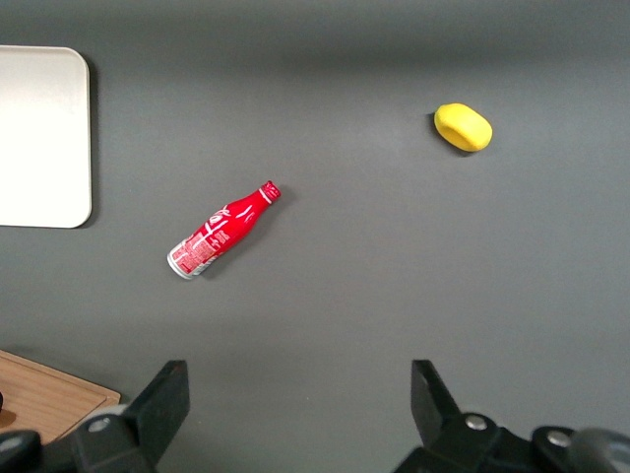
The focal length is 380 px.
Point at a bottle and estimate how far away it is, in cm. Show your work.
Pixel: (232, 222)
Edges: (174, 271), (275, 186)
Span in the image = sqrt((275 - 174)^2 + (271 - 186)^2) = 132 px
Actual span: about 19.3 cm
Depth = focal length * actual span / span in the image = 380 * 19.3 / 132 = 55.6 cm
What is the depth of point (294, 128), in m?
0.57
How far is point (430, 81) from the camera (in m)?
0.56
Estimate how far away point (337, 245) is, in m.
0.58
